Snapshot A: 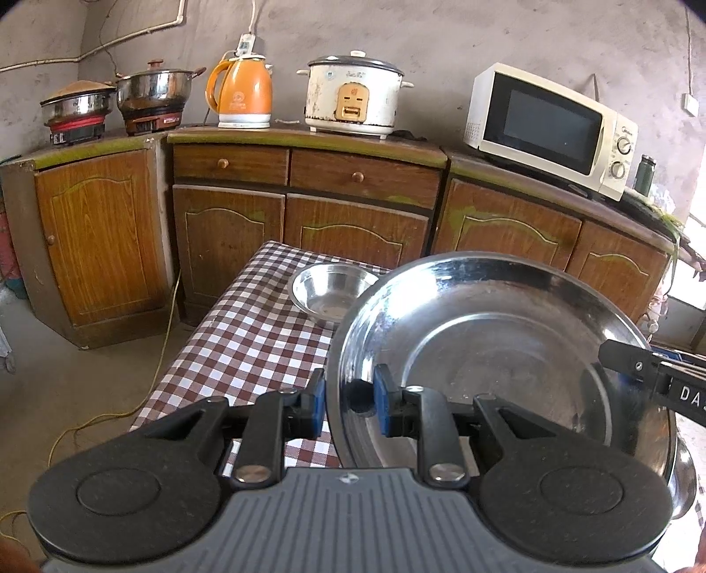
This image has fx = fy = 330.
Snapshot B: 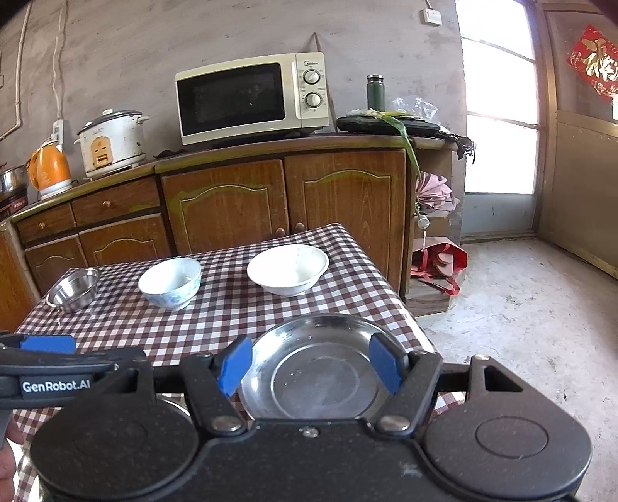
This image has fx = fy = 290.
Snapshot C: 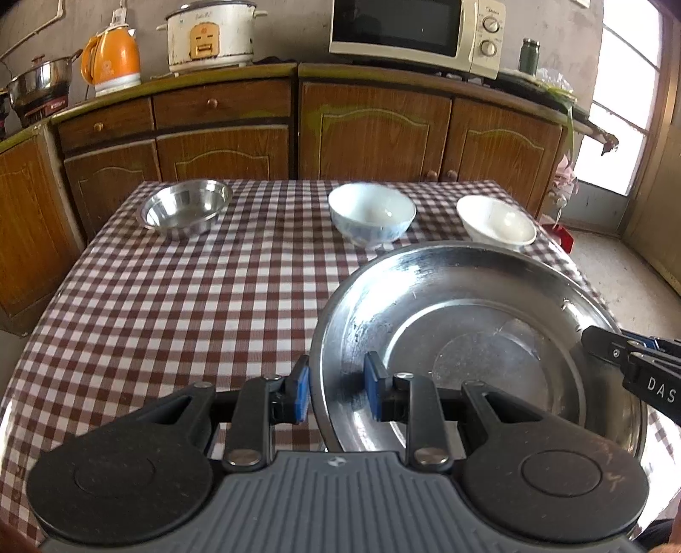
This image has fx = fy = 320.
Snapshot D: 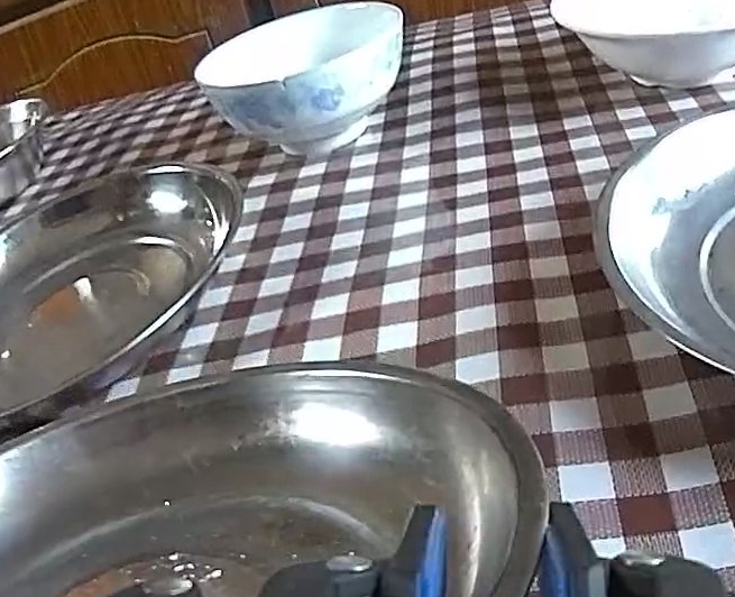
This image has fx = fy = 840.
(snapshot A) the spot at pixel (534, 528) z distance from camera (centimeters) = 3.9
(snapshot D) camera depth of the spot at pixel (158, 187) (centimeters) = 45.4
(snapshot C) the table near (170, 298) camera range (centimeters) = 36.9
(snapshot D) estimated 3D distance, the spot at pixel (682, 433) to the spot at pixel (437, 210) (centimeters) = 19.3
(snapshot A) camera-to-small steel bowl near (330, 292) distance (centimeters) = 55.9
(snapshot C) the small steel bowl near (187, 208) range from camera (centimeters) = 51.1
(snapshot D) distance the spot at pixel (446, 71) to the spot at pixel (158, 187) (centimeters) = 21.4
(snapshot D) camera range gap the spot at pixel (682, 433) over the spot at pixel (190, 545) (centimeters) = 3.2
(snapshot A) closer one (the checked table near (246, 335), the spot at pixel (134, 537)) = spot at pixel (134, 537)
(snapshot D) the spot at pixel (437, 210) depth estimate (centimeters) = 39.8
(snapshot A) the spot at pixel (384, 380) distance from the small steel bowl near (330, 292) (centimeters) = 44.1
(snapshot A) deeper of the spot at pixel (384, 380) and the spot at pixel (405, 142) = spot at pixel (405, 142)
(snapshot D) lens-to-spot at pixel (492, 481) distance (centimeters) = 16.0
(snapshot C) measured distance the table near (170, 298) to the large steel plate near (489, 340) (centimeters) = 36.4
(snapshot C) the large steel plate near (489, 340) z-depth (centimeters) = 18.6
